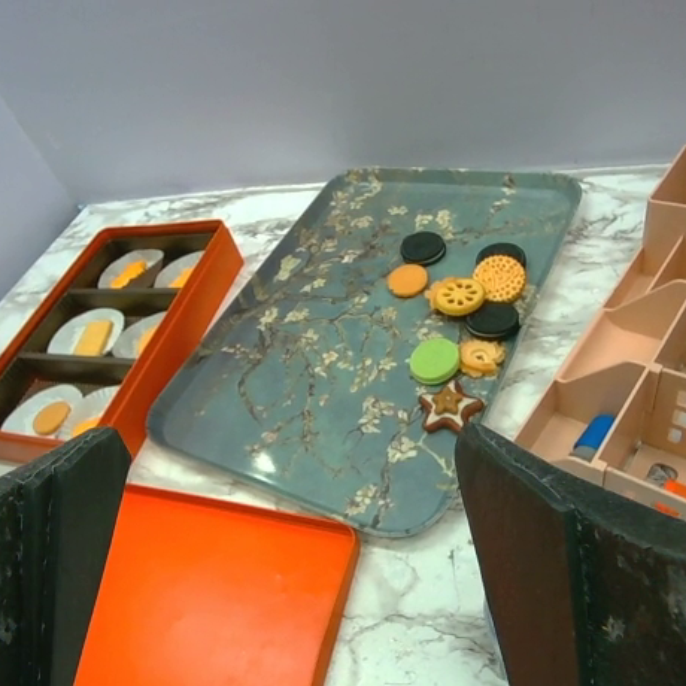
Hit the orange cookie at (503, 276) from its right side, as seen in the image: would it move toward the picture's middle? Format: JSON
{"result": "yes"}
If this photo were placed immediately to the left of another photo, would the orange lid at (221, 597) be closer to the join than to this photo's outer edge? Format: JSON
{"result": "no"}
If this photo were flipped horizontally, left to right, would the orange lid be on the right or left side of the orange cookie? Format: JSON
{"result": "right"}
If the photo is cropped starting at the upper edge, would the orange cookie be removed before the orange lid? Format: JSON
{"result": "yes"}
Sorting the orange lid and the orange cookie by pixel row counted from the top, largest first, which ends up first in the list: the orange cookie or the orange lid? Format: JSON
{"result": "the orange lid"}
